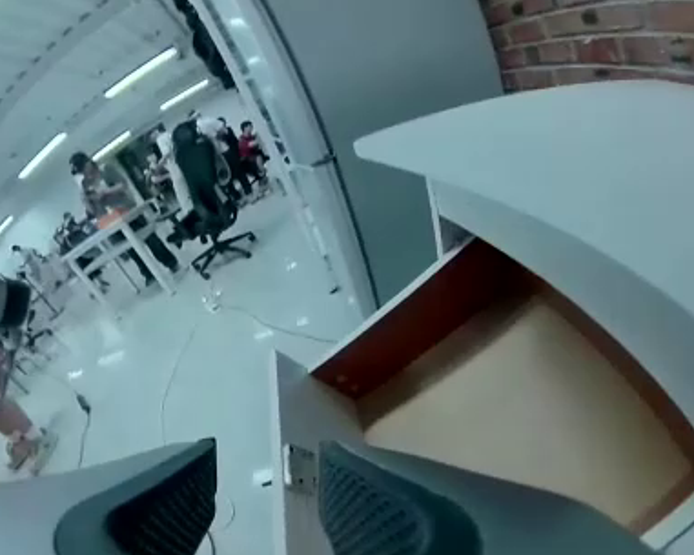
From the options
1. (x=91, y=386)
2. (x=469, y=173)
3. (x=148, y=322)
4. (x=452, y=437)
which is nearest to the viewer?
(x=469, y=173)

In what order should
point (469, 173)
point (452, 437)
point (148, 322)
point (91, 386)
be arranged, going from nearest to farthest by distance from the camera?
1. point (469, 173)
2. point (452, 437)
3. point (91, 386)
4. point (148, 322)

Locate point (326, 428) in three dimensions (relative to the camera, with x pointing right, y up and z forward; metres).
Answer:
(-0.016, -0.175, 0.295)

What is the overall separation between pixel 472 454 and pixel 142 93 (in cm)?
484.0

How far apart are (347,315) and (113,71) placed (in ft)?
14.620

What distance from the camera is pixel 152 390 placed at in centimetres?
111.0

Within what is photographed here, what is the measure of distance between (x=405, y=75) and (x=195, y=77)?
13.429ft

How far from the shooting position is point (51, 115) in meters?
2.128

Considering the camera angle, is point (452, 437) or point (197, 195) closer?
point (452, 437)

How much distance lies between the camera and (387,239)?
0.786m

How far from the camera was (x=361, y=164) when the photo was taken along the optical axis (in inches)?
26.25

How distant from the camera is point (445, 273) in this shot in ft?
1.089

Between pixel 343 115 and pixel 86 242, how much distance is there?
2.339 m

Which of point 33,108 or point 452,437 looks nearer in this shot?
point 452,437

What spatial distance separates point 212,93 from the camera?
131.73 inches

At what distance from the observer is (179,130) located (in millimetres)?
1643

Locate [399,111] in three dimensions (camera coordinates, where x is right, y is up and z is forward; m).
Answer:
(0.142, 0.392, 0.637)

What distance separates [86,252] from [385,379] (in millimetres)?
2905

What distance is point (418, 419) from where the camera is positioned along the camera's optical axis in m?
0.331

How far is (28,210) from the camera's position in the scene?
232.9 cm

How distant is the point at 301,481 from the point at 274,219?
286.1cm

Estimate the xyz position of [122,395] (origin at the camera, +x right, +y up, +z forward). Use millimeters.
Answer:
(-1212, -663, 1095)

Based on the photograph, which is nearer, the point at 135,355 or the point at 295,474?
the point at 295,474
